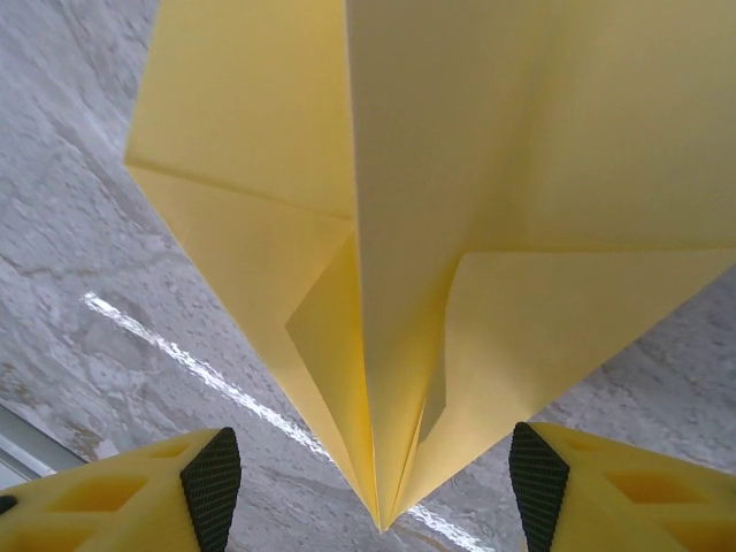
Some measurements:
Q1. Is the gripper to the left of the paper plane at (460, 207) in the image? Return a boolean.
A1. True

Q2. distance from camera to the paper plane at (460, 207)?
A2. 94 mm.

Q3. up/down in my cam frame to face the paper plane at (460, 207)
A3. Up.

